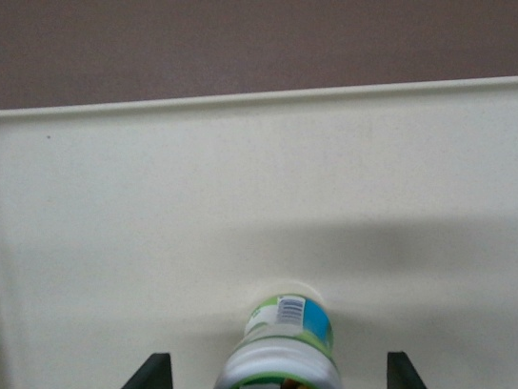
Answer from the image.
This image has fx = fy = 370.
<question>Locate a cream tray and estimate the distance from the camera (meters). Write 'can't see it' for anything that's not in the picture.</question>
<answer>(423, 191), 0.206 metres</answer>
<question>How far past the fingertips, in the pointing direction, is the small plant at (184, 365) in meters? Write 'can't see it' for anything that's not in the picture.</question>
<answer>can't see it</answer>
